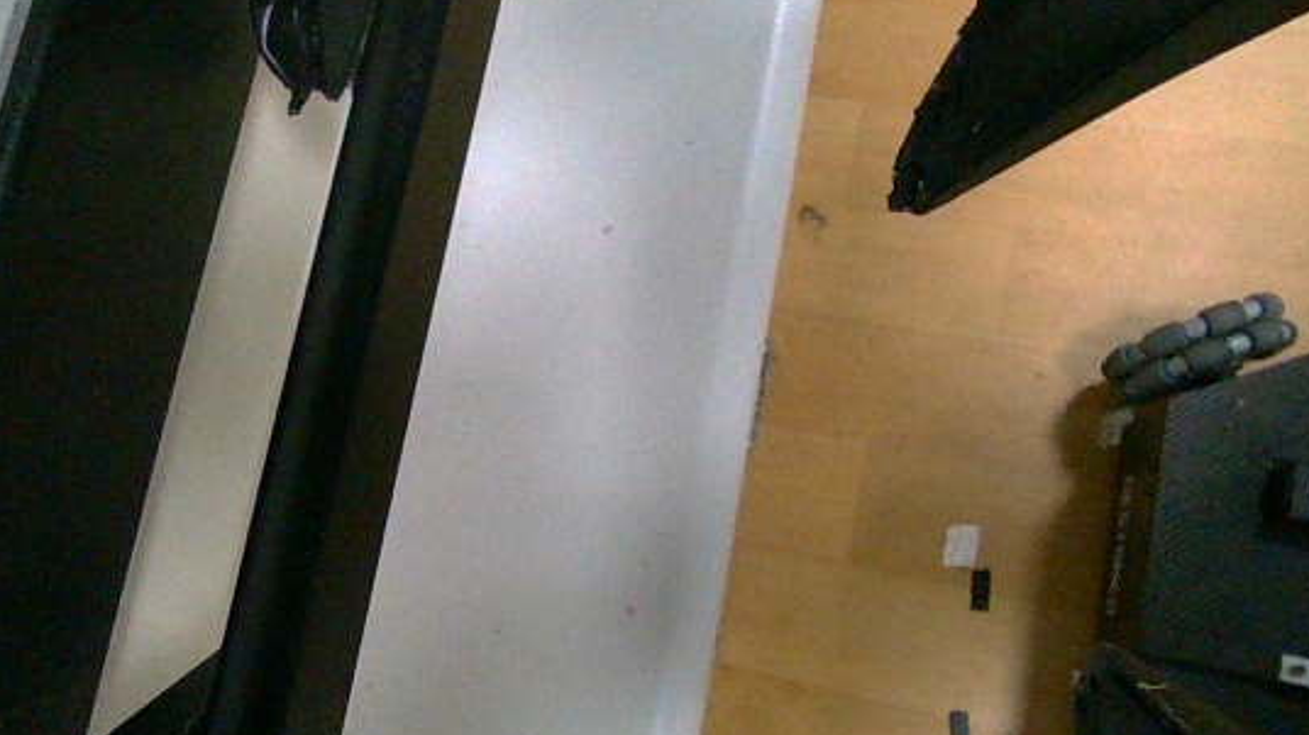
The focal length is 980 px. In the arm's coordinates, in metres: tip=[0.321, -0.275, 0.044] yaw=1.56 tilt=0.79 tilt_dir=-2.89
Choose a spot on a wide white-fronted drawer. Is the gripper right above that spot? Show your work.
Wide white-fronted drawer: pixel (555, 465)
Spot straight below the gripper: (806, 658)
Gap right in the image: about -0.048 m
Gap up in the image: about 0.045 m
Image right, in the arm's axes = (cos(yaw), sin(yaw)) = (cos(1.56), sin(1.56)) = (0.011, 1.000)
Image up, in the arm's axes = (-sin(yaw), cos(yaw)) = (-1.000, 0.011)
Move = gap right * image right + gap up * image up = -0.048 * (0.011, 1.000) + 0.045 * (-1.000, 0.011) = (-0.046, -0.048) m
New position = tip + move = (0.321, -0.275) + (-0.046, -0.048) = (0.275, -0.323) m
Length of the move = sqrt((-0.046)^2 + (-0.048)^2) = 0.066 m
Lined up (within 0.02 m)? 0.066 >= 0.02, so no
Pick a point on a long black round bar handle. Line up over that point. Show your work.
Long black round bar handle: pixel (286, 562)
Spot straight below the gripper: (806, 658)
Gap right in the image: about -0.025 m
Gap up in the image: about 0.005 m
Image right, in the arm's axes = (cos(yaw), sin(yaw)) = (cos(1.56), sin(1.56)) = (0.011, 1.000)
Image up, in the arm's axes = (-sin(yaw), cos(yaw)) = (-1.000, 0.011)
Move = gap right * image right + gap up * image up = -0.025 * (0.011, 1.000) + 0.005 * (-1.000, 0.011) = (-0.005, -0.025) m
New position = tip + move = (0.321, -0.275) + (-0.005, -0.025) = (0.316, -0.300) m
Length of the move = sqrt((-0.005)^2 + (-0.025)^2) = 0.025 m
Lined up before the move (within 0.02 m)? 0.025 >= 0.02, so no
